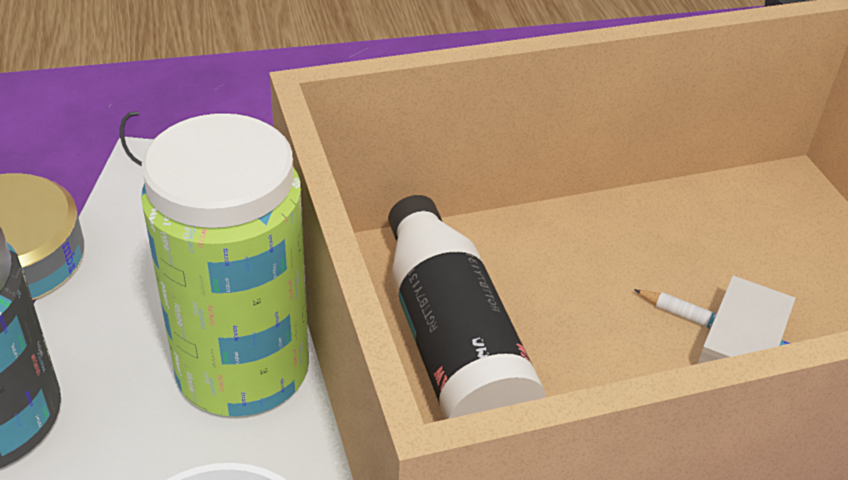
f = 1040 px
What's the distance to point [474, 22] from the camera position? Answer in metres.
Answer:
About 2.102 m from the camera.
What is the depth value of the block at [747, 321]? Answer in metres.
Answer:
The depth is 0.575 m.
Quick check: how far is the jar at [228, 261] from the block at [747, 321]? Answer in metres.
Answer:
The distance is about 0.290 m.
Along the camera's viewing axis, how much farther is the bottle at [456, 315] than the jar at [228, 261]? Answer in metres.
Answer:
Just about 0.070 m.
whats closer to the camera point [195, 272] or point [6, 203]
Answer:
That would be point [195, 272].
How far away does point [507, 332] sit from the point where this was shot? Answer in metres.
Answer:
It's 0.530 m away.
please estimate depth for point [762, 354]
Answer in metres.
Answer:
I'd estimate 0.434 m.
Depth reading at point [245, 277]? Answer in metres.
Answer:
Estimated at 0.473 m.
